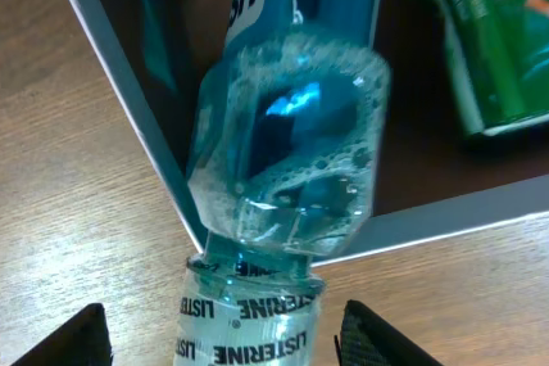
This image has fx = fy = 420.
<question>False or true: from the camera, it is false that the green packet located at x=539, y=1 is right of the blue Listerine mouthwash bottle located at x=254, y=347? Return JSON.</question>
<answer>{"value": "false"}</answer>
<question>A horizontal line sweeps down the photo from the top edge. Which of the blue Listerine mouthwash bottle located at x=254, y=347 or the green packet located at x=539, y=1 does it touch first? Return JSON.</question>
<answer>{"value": "the green packet"}</answer>
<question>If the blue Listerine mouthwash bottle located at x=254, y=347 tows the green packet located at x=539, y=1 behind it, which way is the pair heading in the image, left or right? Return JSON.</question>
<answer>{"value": "left"}</answer>
